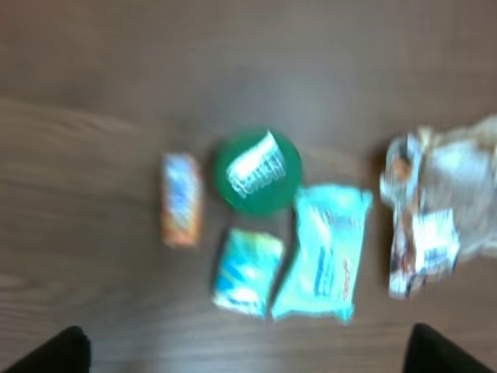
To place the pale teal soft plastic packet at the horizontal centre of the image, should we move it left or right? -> left
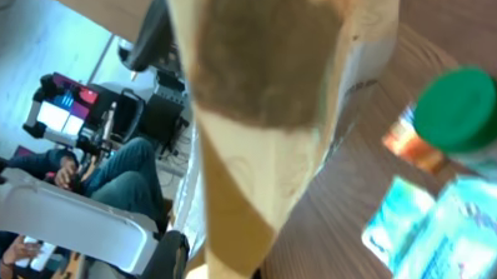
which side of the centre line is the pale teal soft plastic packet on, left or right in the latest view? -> right
